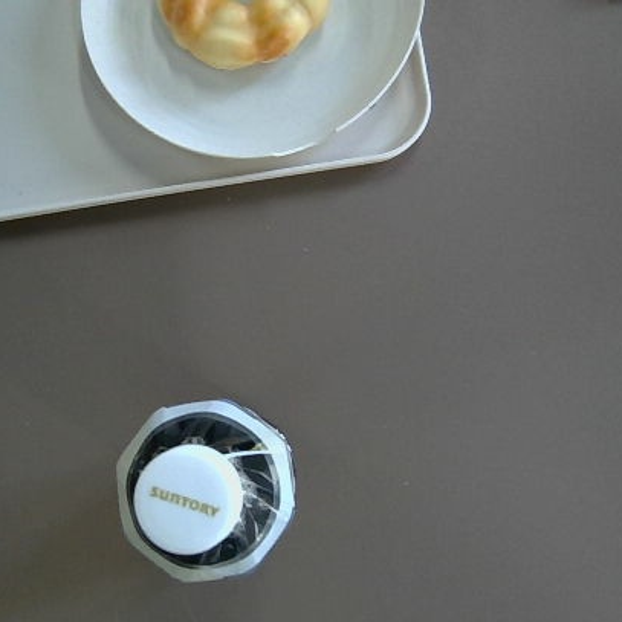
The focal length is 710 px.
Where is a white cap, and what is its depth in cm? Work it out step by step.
Pixel: (190, 489)
Endpoints: (133, 499), (242, 499)
Span in pixels = 242 - 133 = 109 px
True span ≈ 3.2 cm
Distance from the camera = focal length · true span / span in pixels = 710 · 3.2 / 109 = 20.8 cm
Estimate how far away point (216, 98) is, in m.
0.428
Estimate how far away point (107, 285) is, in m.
0.428
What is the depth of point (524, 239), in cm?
40.5
